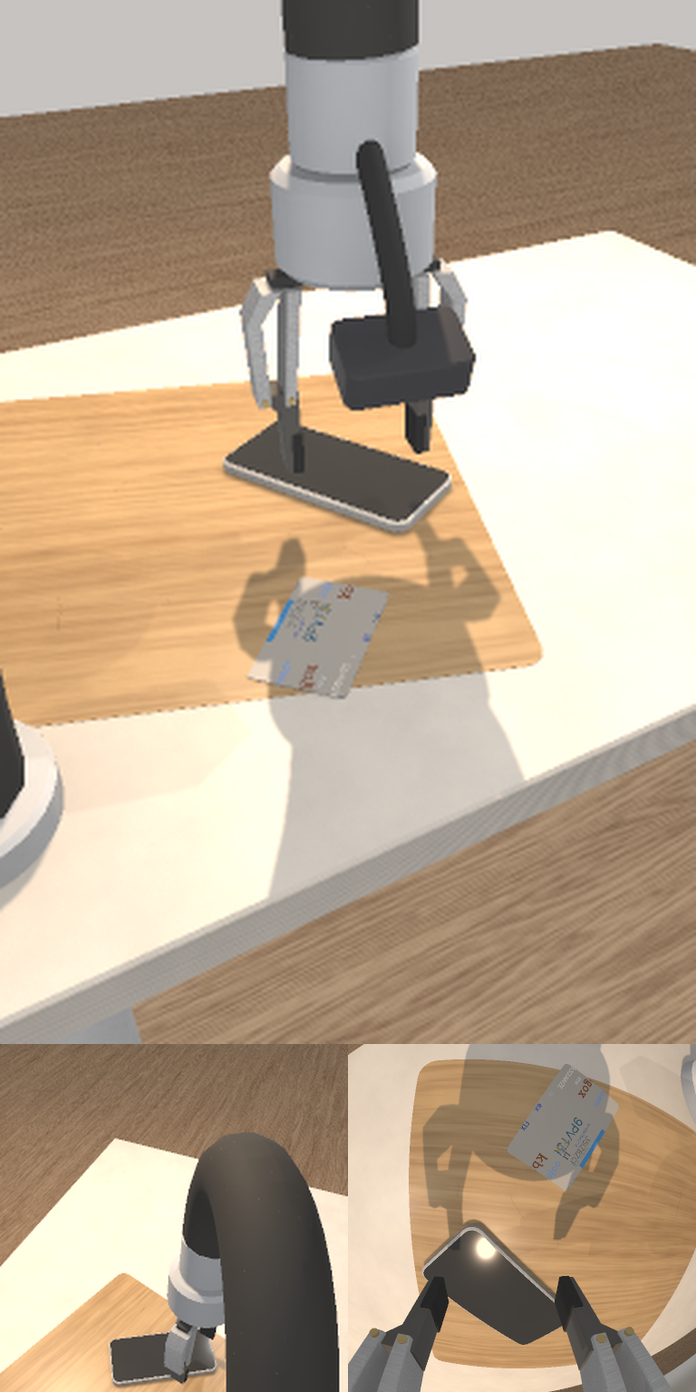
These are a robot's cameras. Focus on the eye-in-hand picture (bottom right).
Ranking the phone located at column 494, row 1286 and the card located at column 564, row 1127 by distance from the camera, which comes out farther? the phone
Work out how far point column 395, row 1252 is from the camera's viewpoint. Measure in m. 0.144 metres
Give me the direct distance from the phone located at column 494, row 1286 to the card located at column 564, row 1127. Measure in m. 0.137 metres
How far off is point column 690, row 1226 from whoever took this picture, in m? 0.171 metres
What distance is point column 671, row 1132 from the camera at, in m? 0.132 metres
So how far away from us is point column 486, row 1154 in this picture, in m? 0.126 metres
